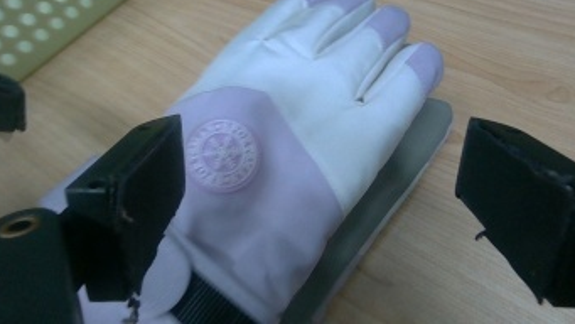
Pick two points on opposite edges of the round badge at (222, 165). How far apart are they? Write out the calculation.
Physical span ≈ 2.8 cm
Edges: (222, 120), (222, 191)
Apparent span = 191 − 120 = 71 px
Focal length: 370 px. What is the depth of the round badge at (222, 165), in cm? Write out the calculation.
Depth = focal length × physical span ÷ apparent span = 370 × 2.8 ÷ 71 = 14.6 cm
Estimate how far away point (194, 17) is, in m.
0.312
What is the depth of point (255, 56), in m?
0.173
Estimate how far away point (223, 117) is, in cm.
14.9
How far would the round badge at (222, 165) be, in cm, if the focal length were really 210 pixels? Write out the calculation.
Depth = focal length × physical span ÷ apparent span = 210 × 2.8 ÷ 71 = 8.3 cm
